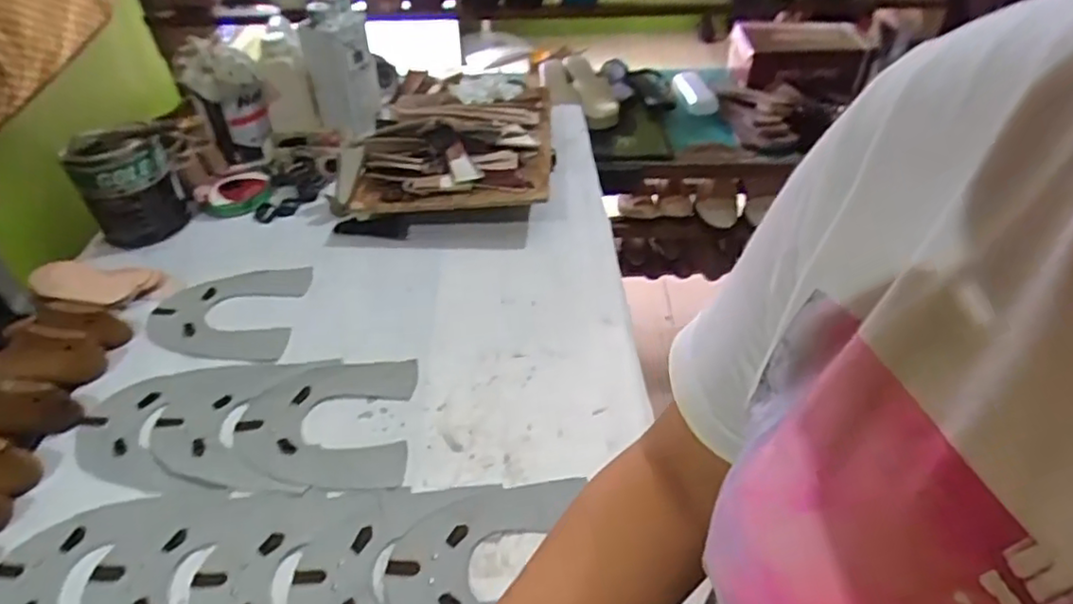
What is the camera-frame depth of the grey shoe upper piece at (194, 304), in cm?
72.6
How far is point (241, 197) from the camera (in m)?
0.89
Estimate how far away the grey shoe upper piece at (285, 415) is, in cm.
60.5
